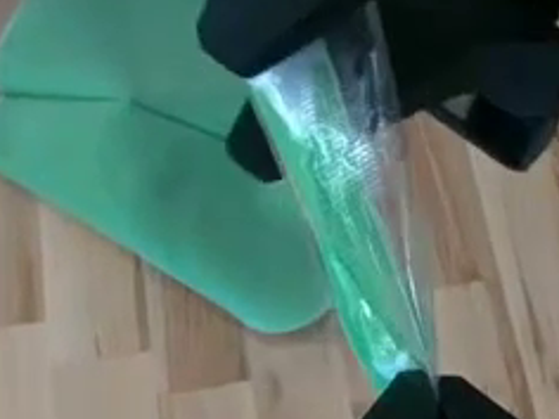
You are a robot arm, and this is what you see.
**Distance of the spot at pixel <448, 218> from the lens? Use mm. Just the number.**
393

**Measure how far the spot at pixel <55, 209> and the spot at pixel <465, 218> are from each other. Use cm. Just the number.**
20.5

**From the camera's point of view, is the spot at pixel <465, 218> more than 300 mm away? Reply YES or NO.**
YES

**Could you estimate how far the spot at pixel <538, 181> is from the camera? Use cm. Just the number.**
40.1

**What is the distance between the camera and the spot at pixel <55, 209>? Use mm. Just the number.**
392

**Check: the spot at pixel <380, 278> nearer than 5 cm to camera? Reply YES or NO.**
NO

